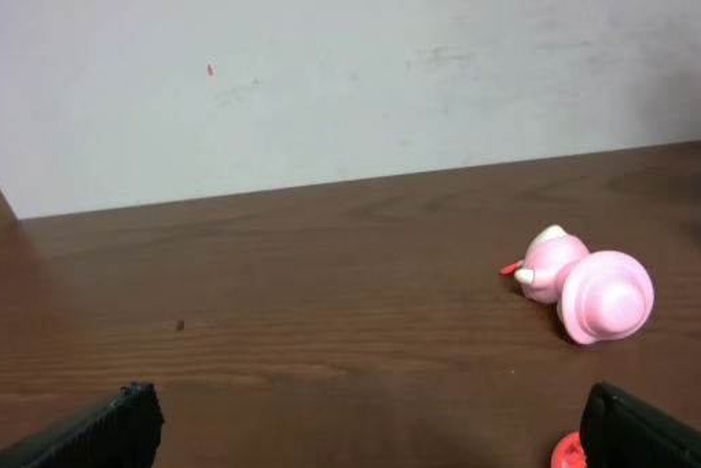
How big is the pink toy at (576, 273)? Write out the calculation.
Real span ≈ 9.6 cm
Edges: (536, 237), (637, 329)
Span in pixels = √((637 − 536)² + (329 − 237)²) = 137 px
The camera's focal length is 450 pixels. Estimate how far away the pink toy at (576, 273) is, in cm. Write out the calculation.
Distance from the camera = focal length × real span ÷ span in pixels = 450 × 9.6 ÷ 137 = 31.5 cm
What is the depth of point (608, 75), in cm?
53.4
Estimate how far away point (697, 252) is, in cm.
38.8
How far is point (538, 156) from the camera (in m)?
0.591
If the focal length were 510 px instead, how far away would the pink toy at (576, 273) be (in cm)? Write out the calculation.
Distance from the camera = focal length × real span ÷ span in pixels = 510 × 9.6 ÷ 137 = 35.7 cm
